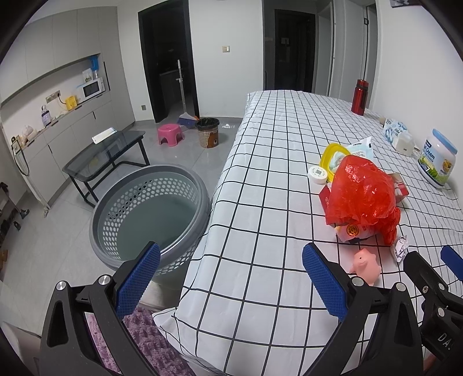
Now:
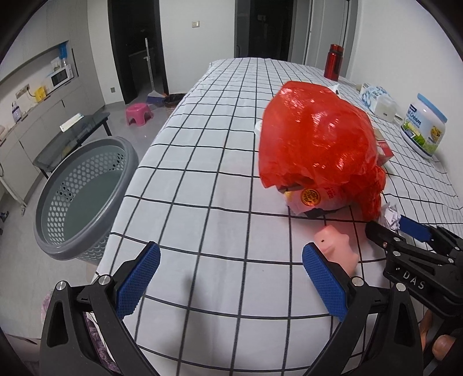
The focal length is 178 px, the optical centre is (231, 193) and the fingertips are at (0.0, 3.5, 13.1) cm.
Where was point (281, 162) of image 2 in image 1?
[342, 210]
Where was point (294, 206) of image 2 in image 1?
[342, 236]
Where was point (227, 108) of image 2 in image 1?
[281, 151]
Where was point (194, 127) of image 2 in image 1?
[260, 168]
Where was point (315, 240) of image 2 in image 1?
[355, 258]
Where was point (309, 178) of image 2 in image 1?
[356, 220]
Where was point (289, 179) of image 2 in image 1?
[342, 219]
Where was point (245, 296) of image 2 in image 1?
[314, 294]
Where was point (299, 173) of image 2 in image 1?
[350, 217]
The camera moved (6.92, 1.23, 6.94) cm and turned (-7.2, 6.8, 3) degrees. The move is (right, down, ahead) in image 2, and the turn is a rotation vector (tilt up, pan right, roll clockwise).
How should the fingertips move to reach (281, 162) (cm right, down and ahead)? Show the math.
In image 1: (342, 210)
Lens distortion: too large to triangulate
Depth ≈ 11.3 cm
Right of the camera ≈ 3.3 cm
Down from the camera ≈ -2.1 cm
Offset = (right, down, depth) - fingertips = (3.3, -2.1, 11.3) - (0.0, 3.5, 13.1) = (3.3, -5.6, -1.8) cm
Between the fingers? no
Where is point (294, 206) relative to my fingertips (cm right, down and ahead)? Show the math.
In image 1: (342, 236)
Lens distortion: too large to triangulate
Depth ≈ 15.6 cm
Right of the camera ≈ 5.7 cm
Down from the camera ≈ 1.2 cm
Offset = (right, down, depth) - fingertips = (5.7, 1.2, 15.6) - (0.0, 3.5, 13.1) = (5.7, -2.3, 2.5) cm
Between the fingers? no
